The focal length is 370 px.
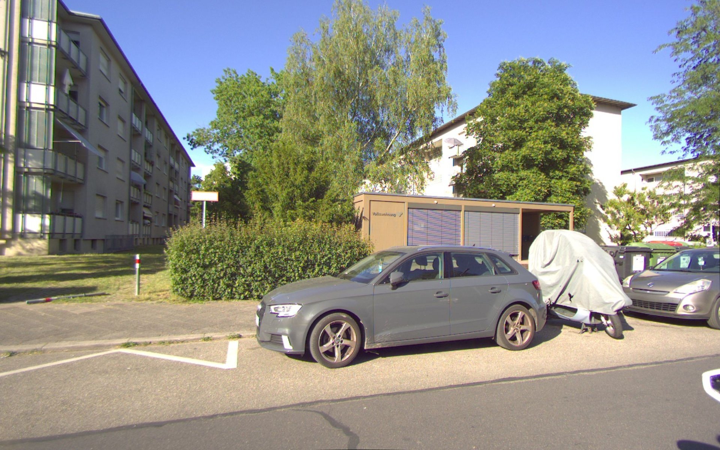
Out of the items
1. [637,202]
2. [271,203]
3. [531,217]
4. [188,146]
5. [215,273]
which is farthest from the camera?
[188,146]

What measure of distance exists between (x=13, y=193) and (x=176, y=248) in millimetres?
12912

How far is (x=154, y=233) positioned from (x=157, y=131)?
974cm

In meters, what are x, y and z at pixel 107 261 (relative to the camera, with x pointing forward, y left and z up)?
(13.49, 9.34, -1.20)

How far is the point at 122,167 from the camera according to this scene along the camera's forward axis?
83.2ft

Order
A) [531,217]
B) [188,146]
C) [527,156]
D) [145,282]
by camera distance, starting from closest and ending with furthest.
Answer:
[145,282]
[531,217]
[527,156]
[188,146]

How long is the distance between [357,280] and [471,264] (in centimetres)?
219

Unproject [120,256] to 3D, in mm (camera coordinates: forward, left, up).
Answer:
(15204, 9975, -1147)

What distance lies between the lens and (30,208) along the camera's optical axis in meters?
15.5

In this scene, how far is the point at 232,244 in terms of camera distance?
27.6 ft

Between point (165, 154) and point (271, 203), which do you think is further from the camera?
point (165, 154)

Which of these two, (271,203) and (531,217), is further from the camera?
(531,217)

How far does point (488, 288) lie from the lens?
5.04 meters

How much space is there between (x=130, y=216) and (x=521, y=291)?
32.0m

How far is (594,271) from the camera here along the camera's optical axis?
6.00 m

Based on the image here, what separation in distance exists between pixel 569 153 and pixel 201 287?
78.4 feet

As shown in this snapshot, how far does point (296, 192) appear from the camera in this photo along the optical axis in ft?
48.5

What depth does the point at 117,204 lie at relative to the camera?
82.8 feet

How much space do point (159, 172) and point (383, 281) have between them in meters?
39.0

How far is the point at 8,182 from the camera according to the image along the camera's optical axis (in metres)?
15.2

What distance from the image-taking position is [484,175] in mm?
24490

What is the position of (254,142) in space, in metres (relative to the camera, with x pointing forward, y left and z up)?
(33.37, 9.77, 7.40)

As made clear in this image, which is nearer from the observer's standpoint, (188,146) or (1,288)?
(1,288)
